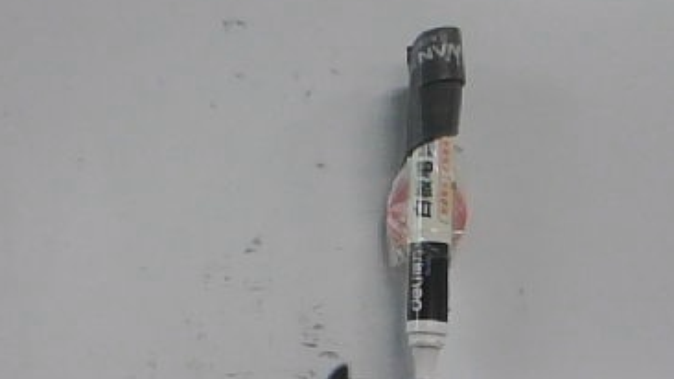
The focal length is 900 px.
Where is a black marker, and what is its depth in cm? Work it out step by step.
Pixel: (433, 57)
Opposite edges: (408, 218), (452, 219)
Apparent size = √((452 - 408)² + (219 - 218)²) = 44 px
True size ≈ 1.6 cm
Distance from the camera = focal length × true size / apparent size = 900 × 1.6 / 44 = 32.7 cm
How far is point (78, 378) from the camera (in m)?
0.346
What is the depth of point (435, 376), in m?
0.320
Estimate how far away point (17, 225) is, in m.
0.362
